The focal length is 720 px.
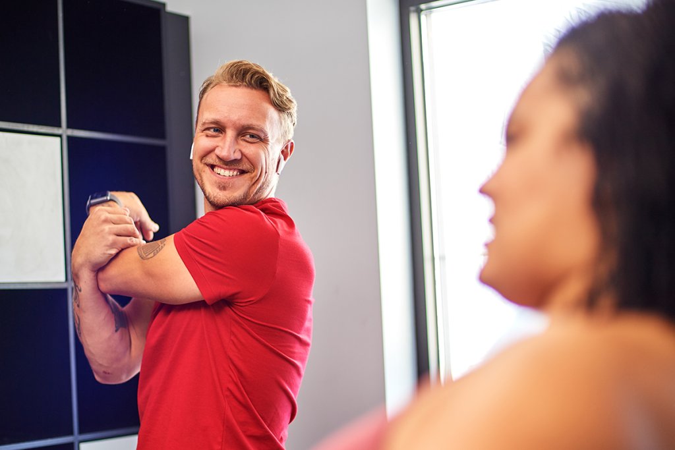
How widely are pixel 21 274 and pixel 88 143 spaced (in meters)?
0.54

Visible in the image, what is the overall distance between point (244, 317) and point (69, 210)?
4.51ft

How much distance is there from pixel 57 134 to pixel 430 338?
1491 millimetres

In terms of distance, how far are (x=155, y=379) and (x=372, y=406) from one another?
1.19m

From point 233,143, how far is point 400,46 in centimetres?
132

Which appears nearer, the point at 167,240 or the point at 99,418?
the point at 167,240

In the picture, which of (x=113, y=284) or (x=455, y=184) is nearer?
(x=113, y=284)

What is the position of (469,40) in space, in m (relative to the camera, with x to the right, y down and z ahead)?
(0.47, -0.66, 2.54)

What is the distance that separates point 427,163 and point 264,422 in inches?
58.4

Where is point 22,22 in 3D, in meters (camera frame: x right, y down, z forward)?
(-1.08, -0.70, 2.46)

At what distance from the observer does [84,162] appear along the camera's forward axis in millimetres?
2648

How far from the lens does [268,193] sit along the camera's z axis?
1.63m

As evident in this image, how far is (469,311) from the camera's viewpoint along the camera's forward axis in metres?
2.49

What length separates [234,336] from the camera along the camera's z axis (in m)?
1.40

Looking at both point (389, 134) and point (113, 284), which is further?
point (389, 134)

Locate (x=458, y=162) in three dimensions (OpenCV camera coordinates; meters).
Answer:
(0.43, -0.22, 2.56)

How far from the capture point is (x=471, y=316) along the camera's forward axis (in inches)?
97.8

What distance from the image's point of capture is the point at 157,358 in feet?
4.69

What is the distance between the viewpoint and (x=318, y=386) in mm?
2586

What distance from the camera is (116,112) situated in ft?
8.96

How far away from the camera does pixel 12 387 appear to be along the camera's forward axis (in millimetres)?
2395
